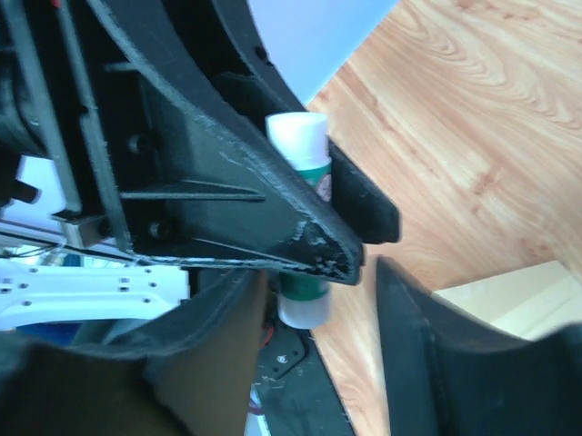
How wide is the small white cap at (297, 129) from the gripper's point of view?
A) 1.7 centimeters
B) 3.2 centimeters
A
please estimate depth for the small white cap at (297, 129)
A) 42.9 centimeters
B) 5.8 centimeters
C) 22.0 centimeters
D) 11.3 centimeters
D
